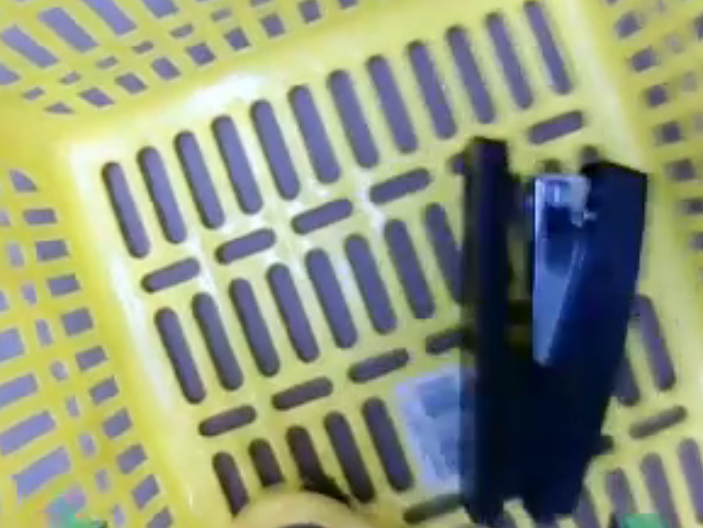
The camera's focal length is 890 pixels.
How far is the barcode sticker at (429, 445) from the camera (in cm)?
31.2
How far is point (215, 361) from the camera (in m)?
0.297
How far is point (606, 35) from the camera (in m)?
0.276
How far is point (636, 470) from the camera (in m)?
0.291
